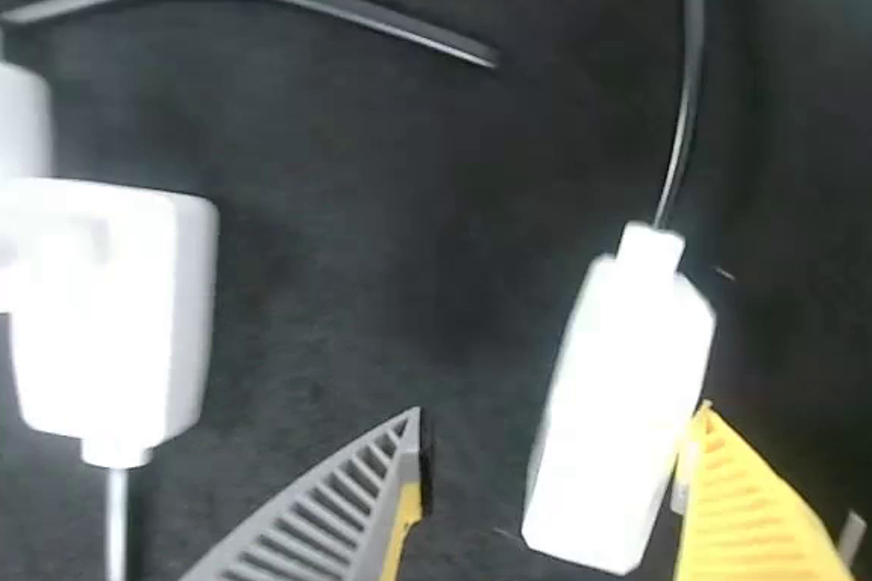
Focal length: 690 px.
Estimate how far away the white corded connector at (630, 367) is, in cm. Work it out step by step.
True span ~ 6.0 cm
Opposite edges: (576, 564), (668, 232)
Span in the image = sqrt((668 - 576)**2 + (564 - 232)**2) = 345 px
Distance = focal length * true span / span in the image = 690 * 6.0 / 345 = 12.0 cm
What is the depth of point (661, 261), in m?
0.11
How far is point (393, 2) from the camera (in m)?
0.13
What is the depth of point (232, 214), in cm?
14.1
